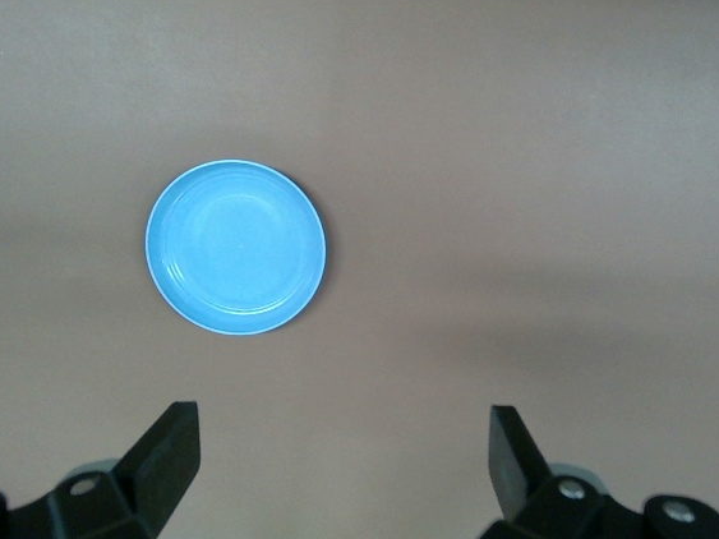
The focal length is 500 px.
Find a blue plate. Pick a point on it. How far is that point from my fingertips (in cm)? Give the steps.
Where the fingertips would meet: pixel (348, 414), depth ≈ 16.4 cm
Blue plate: pixel (234, 235), depth ≈ 56.4 cm
Forward = object depth - fingertip depth = 56.4 - 16.4 = 40.0 cm
Right of the fingertips ≈ -15.7 cm
Down from the fingertips ≈ -5.8 cm
Total distance = √(forward² + right² + down²) = √(40.0² + (-15.7)² + (-5.8)²) = 43.4 cm
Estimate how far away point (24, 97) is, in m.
0.538
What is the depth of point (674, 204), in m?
0.582
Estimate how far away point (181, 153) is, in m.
0.554
